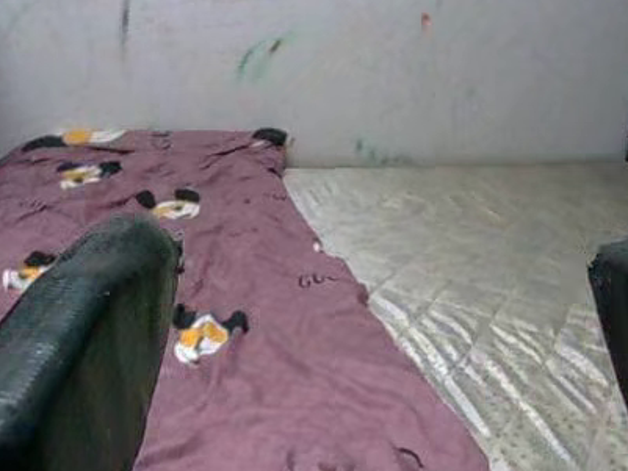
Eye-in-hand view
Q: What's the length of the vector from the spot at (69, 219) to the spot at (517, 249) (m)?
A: roughly 0.828 m
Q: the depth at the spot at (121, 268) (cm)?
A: roughly 7.9 cm
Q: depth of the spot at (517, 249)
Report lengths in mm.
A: roughly 1217 mm
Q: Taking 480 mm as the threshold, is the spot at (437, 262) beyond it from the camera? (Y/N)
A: Y
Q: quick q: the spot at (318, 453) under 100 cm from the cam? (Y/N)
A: Y
